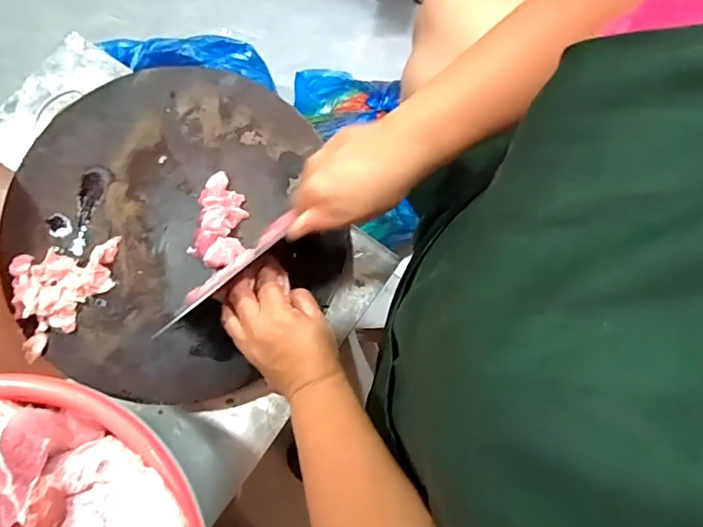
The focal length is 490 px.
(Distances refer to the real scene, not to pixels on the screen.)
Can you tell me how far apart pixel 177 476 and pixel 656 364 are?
0.340 meters

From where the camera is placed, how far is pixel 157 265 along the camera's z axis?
1.587 feet

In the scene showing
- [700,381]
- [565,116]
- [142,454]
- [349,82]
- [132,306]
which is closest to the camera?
[700,381]

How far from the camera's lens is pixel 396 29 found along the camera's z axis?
1.399 metres

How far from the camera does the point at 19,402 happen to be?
0.384 m

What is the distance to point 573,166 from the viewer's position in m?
0.209

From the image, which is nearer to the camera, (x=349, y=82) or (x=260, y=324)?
(x=260, y=324)

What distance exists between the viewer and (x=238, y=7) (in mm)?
1391

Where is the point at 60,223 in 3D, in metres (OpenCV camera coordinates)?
(-0.297, -0.041, 0.483)

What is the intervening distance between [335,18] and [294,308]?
4.020 feet

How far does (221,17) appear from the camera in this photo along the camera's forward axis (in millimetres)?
1394

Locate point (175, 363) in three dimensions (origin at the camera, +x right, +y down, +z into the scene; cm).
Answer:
(-17.2, 9.7, 46.7)

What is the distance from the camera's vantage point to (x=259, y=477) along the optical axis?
0.629 m

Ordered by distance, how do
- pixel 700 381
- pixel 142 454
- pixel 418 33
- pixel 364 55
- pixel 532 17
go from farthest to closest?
pixel 364 55, pixel 418 33, pixel 142 454, pixel 532 17, pixel 700 381

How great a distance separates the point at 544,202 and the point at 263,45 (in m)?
1.359

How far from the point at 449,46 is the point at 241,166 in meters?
0.243

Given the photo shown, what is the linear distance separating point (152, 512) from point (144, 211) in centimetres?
28.2

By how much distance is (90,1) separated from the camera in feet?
4.862

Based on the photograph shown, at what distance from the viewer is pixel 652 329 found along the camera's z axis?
16.6 cm

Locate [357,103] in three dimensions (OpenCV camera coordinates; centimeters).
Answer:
(1.2, -35.1, 107.6)

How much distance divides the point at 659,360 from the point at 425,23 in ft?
1.478

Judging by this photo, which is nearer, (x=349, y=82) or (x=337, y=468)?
(x=337, y=468)
